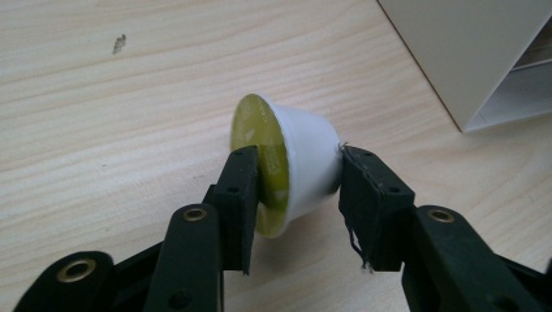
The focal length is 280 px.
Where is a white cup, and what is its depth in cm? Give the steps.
Pixel: (315, 169)
Edges: (271, 103), (306, 212)
Apparent size = √((306 − 271)² + (212 − 103)²) = 114 px
Physical size ≈ 3.8 cm
Depth = focal length × physical size / apparent size = 280 × 3.8 / 114 = 9.3 cm
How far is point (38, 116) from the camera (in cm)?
14.2
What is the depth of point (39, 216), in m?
0.12
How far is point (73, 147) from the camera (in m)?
0.14
